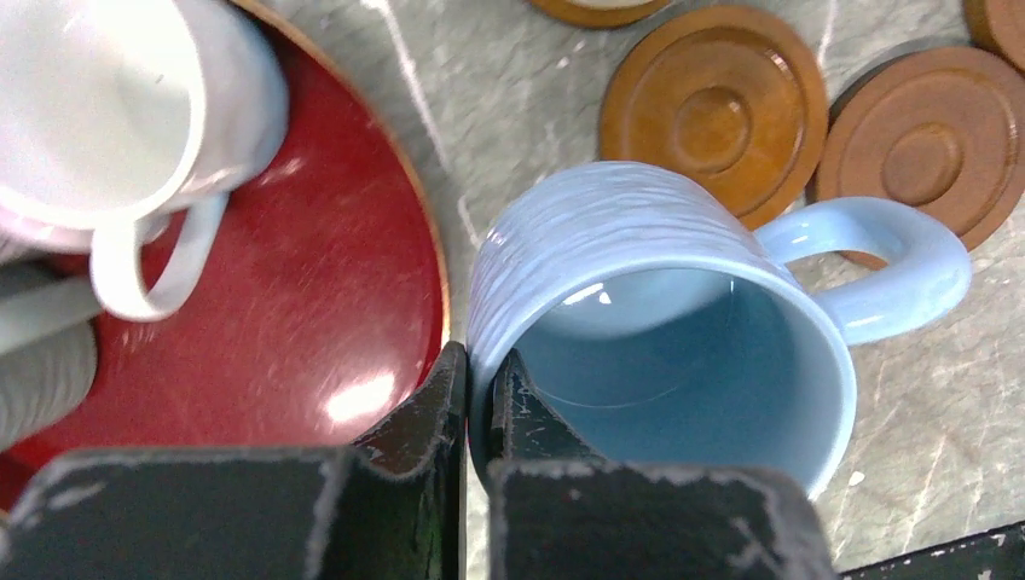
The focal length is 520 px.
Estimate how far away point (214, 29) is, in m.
0.17
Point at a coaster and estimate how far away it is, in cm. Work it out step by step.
Position in the image: (713, 109)
Opposite edges: (626, 57), (821, 150)
Size in pixels = √((821 - 626)² + (150 - 57)²) = 216 px
True size ≈ 10.6 cm
Distance = focal length × true size / size in pixels = 520 × 10.6 / 216 = 25.5 cm
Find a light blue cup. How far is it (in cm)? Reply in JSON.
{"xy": [681, 347], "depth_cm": 18.4}
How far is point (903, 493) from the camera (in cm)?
33.0
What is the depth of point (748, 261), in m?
0.11
